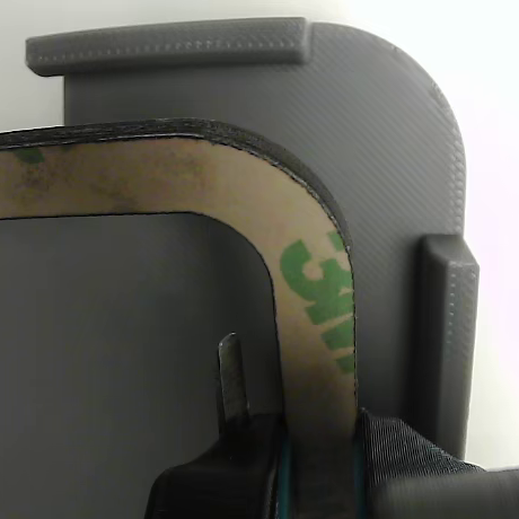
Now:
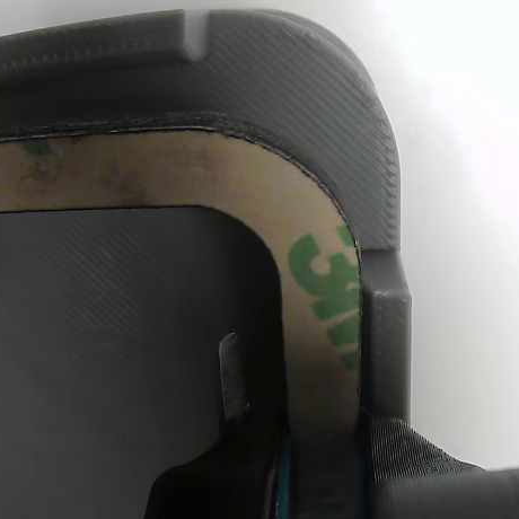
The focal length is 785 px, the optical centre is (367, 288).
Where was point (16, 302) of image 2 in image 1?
[109, 271]
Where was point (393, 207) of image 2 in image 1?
[459, 198]
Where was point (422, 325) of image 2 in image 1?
hidden
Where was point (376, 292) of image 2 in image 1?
[451, 263]
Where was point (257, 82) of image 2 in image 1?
[351, 86]
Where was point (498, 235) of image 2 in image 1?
out of view
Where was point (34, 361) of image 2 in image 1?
[121, 326]
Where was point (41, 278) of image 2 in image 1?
[137, 248]
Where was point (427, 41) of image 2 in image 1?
[480, 64]
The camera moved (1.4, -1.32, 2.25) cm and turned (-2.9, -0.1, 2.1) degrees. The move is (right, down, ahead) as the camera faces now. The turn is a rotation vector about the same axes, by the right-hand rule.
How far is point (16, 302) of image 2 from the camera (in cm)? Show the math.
Match in image 1: (109, 271)
Lens distortion: too large to triangulate
Depth ≈ 14.4 cm
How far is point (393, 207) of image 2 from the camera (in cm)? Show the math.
Match in image 1: (459, 198)
Lens distortion: small
Without the rotation = (459, 198) rotated by (2.9, 0.1, -2.1) degrees = (457, 154)
Shift in x = 457 - 393 = 64 px
Pixels from centre = 457 - 367 = 90 px
Depth = (focal length · move right - pixels from centre · move ahead) / shift = (785 · 1.4 - 90 · 2.25) / 64 = (1099 - 202.5) / 64 = 896.5 / 64 = 14.0 cm
